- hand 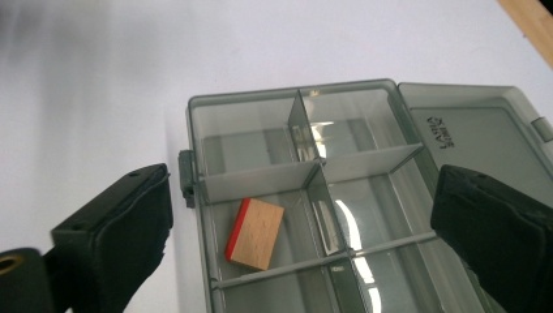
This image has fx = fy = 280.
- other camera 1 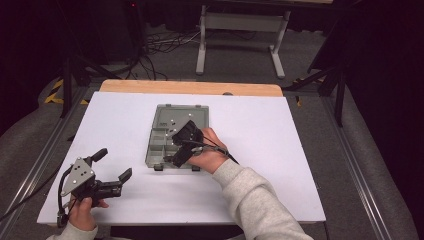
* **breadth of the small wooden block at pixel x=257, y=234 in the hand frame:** 2.4 centimeters
